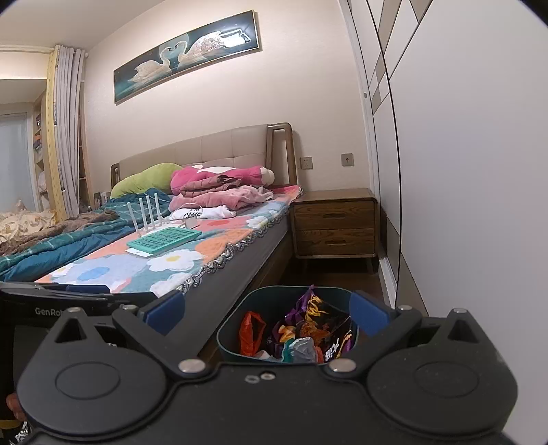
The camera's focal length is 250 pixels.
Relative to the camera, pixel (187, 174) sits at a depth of 1382 mm.
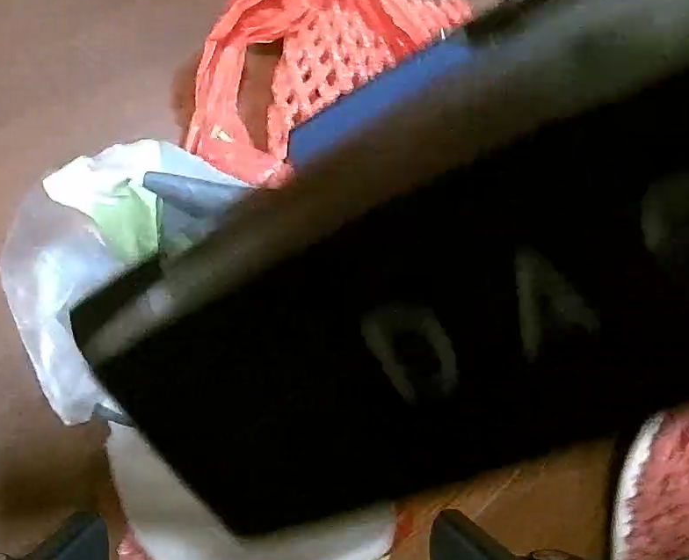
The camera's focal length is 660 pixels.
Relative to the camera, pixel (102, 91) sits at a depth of 194 mm.
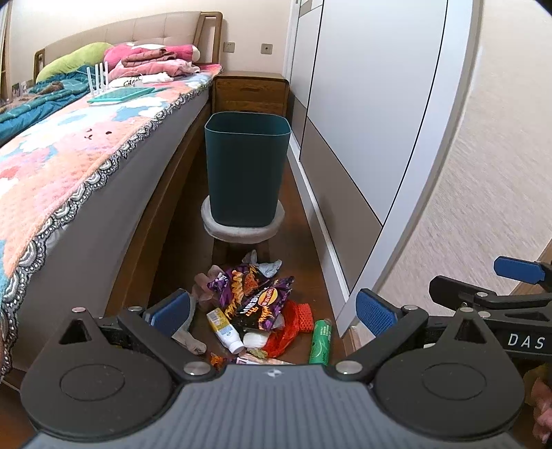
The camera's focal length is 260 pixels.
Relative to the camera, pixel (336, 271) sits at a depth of 716 mm.
